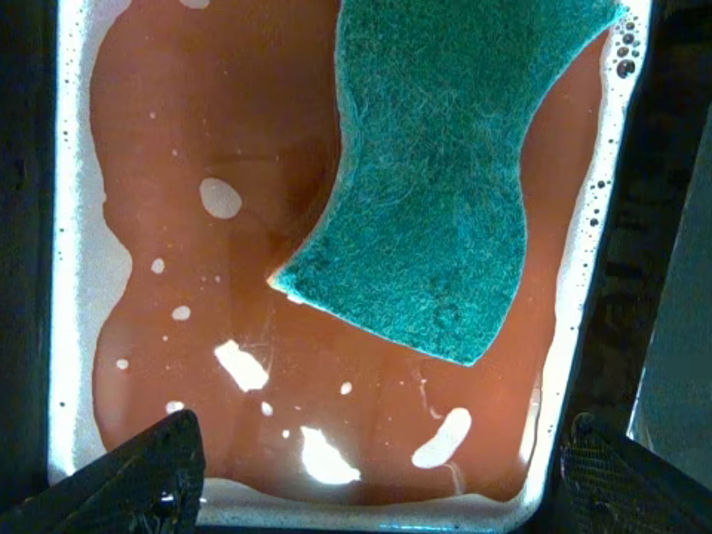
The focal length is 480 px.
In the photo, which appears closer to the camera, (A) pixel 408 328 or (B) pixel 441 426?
(A) pixel 408 328

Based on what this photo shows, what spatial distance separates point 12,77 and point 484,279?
133mm

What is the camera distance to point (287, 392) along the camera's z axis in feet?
0.544

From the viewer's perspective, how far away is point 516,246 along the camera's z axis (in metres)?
0.134

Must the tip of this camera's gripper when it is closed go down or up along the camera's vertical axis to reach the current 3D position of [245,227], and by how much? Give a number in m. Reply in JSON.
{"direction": "up", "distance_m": 0.046}

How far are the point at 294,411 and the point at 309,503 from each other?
0.119 feet

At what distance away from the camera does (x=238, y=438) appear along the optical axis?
0.550 feet

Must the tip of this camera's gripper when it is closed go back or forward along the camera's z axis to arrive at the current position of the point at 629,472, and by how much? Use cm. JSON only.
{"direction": "back", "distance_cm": 2.5}

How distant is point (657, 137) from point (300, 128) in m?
0.109

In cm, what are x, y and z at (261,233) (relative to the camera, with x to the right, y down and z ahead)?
(-3.0, -1.1, 15.5)

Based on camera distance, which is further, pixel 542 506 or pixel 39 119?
pixel 542 506

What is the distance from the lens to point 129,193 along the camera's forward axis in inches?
5.90

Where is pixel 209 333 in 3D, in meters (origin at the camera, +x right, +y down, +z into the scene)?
(-0.047, 0.021, 0.160)

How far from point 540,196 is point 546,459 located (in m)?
0.100

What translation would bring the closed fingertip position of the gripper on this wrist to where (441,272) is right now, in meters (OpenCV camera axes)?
(0.019, -0.033, 0.038)

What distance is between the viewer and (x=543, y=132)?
156mm

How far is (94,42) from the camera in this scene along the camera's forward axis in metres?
0.142

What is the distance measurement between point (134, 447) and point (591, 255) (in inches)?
5.78

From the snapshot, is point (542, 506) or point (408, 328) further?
point (542, 506)

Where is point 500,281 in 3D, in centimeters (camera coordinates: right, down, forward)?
(4.1, 0.4, 13.5)

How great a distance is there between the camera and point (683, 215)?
0.132 meters

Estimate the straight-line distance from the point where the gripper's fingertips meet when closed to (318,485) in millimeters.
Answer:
92

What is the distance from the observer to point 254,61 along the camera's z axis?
0.146m

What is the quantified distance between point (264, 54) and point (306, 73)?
0.043 ft

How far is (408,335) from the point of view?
0.136 meters
